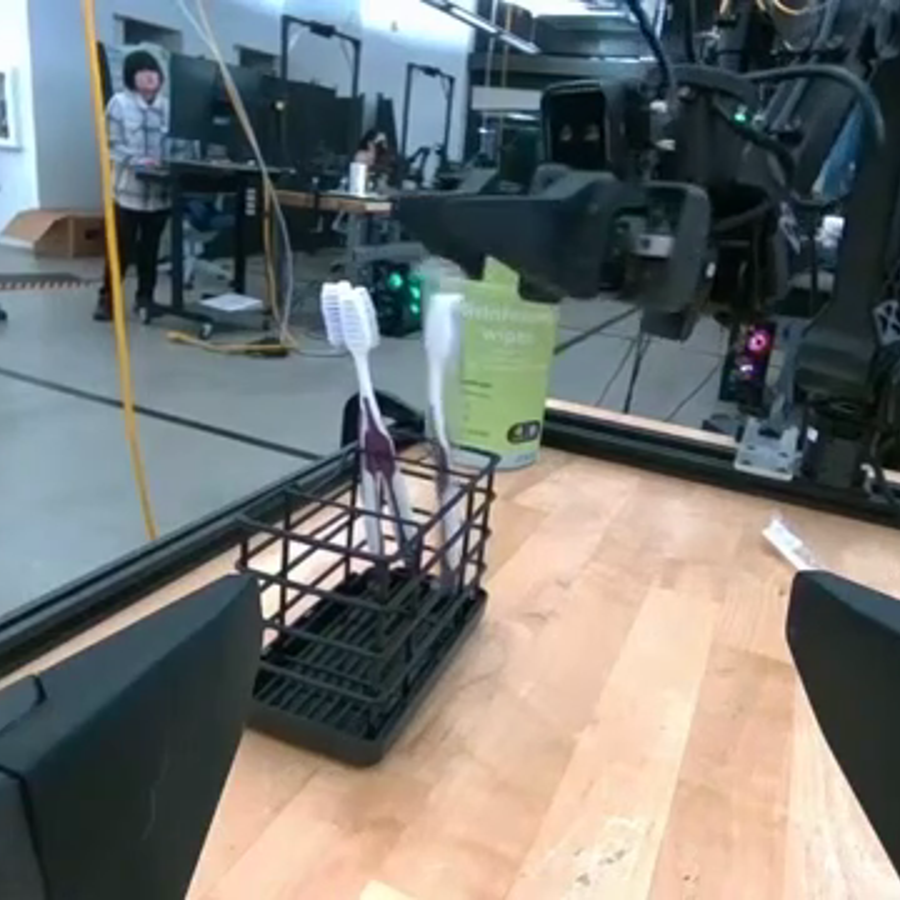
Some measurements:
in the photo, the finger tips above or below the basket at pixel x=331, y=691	above
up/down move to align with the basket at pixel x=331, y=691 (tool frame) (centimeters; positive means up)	-17.2
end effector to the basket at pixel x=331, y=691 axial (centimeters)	21.6
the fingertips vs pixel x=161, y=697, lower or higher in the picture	higher
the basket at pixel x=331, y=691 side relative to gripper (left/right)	left
